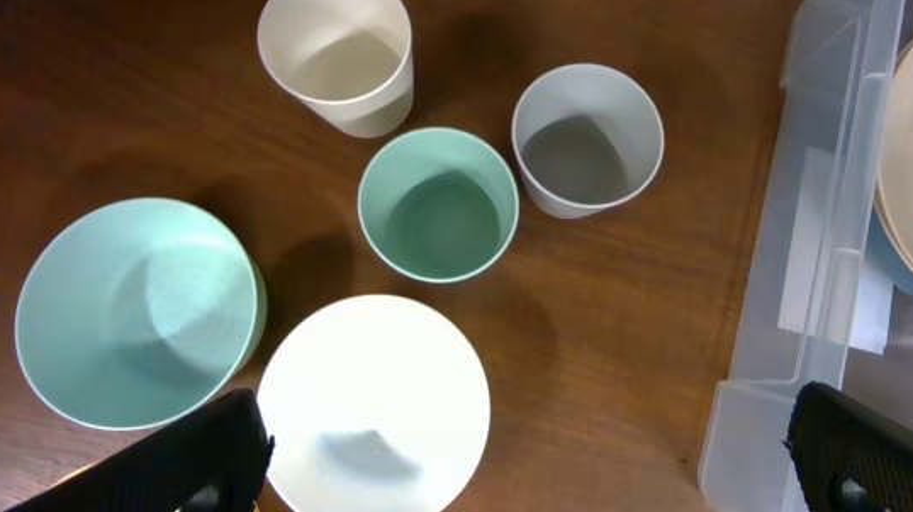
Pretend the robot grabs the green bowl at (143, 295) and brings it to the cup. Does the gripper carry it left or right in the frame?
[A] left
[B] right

B

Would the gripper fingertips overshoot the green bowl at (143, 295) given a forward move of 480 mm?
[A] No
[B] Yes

B

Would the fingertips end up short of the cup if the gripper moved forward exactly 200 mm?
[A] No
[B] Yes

B

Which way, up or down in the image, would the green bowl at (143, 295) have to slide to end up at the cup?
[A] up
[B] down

A

